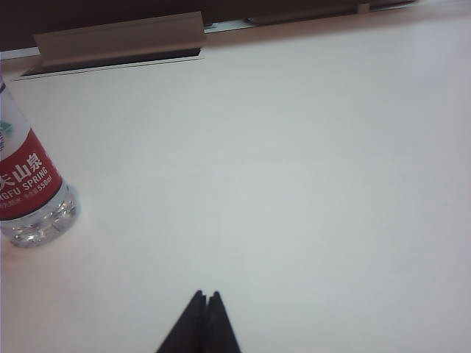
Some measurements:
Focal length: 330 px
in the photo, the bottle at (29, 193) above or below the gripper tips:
Above.
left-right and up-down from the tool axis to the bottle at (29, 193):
Left: 15.7 centimeters, down: 6.6 centimeters.
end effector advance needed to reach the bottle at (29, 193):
14.9 centimeters.
